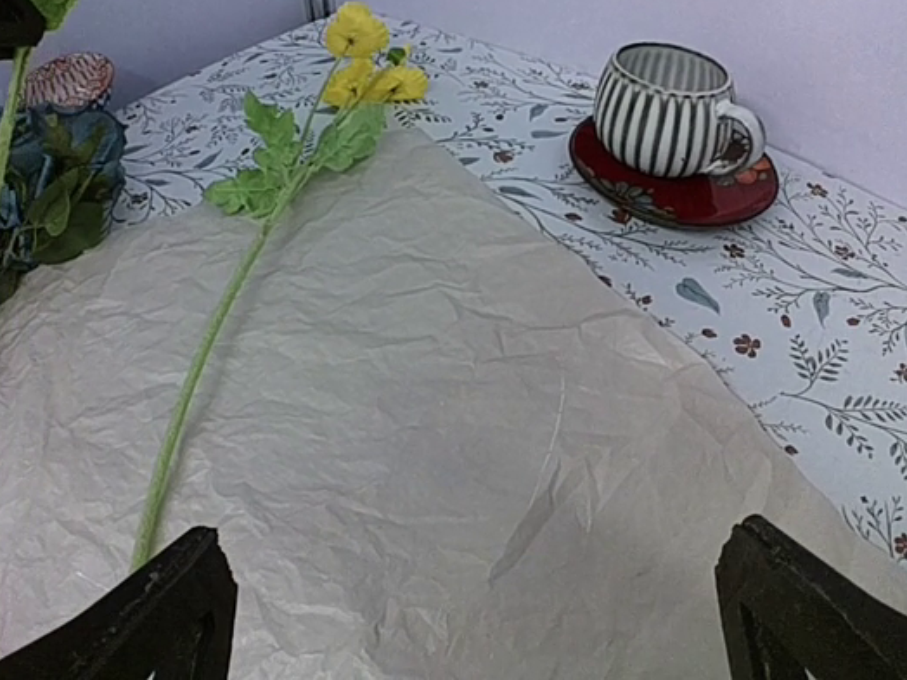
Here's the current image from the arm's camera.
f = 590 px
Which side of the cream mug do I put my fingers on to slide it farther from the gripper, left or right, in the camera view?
left
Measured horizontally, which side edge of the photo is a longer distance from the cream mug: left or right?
left
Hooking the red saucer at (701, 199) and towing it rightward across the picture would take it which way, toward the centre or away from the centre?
away from the centre
